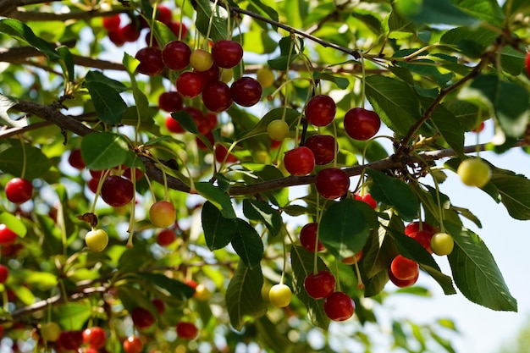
[INFO] farther item, the pale green unripe cherry at x=474, y=172 vs the green leaf at x=477, y=272: the green leaf
[INFO] the pale green unripe cherry at x=474, y=172 span across: 1.5 cm
[INFO] the cherry at x=361, y=124 width: 2.0 cm
[INFO] the cherry at x=361, y=124 distance from viewpoint: 49.7 cm
[INFO] length of the green leaf at x=477, y=272: 5.7 cm
